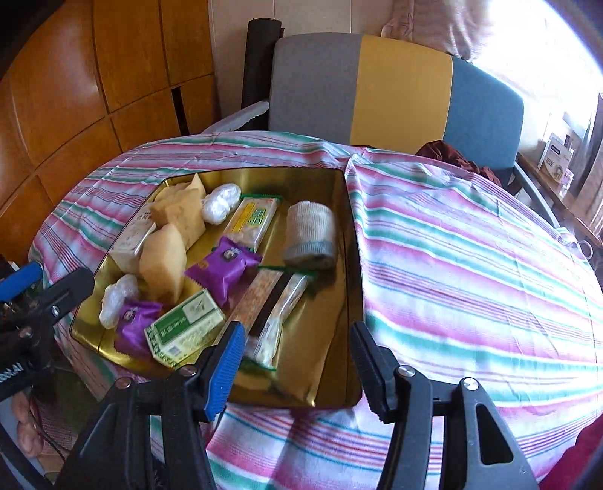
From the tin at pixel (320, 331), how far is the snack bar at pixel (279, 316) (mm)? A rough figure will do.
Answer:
roughly 51 millimeters
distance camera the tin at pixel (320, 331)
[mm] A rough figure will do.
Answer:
Looks like 206 millimeters.
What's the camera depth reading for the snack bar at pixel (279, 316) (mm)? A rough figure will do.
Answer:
176 millimeters or so.
